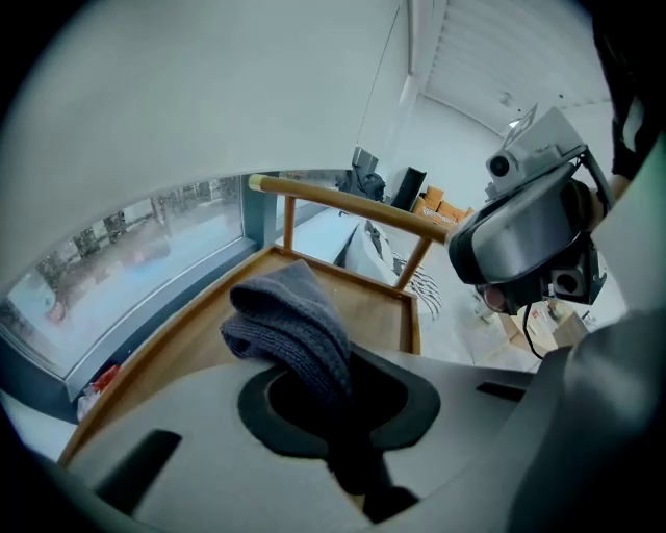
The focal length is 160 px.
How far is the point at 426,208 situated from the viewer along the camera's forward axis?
113.30 inches

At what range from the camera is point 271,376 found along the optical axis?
0.206 ft

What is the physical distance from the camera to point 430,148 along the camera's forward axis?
2433 mm

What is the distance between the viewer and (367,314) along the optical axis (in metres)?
0.23

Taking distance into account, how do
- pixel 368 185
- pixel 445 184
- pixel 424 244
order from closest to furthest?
pixel 424 244, pixel 368 185, pixel 445 184

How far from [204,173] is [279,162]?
0.824 ft

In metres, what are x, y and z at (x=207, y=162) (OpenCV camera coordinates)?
(-0.257, -0.206, 0.240)

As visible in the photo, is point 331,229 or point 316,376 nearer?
point 316,376

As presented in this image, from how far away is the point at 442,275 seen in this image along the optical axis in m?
1.70

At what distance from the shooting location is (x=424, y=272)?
1.29 meters

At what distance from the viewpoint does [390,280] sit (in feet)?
2.55

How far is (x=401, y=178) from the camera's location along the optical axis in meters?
2.95

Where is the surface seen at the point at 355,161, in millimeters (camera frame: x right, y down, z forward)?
(196, -871, 1211)

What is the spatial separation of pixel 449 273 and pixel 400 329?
211.5cm

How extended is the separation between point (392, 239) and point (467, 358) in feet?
4.11

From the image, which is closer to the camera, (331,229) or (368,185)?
(331,229)

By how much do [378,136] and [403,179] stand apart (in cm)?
186.6
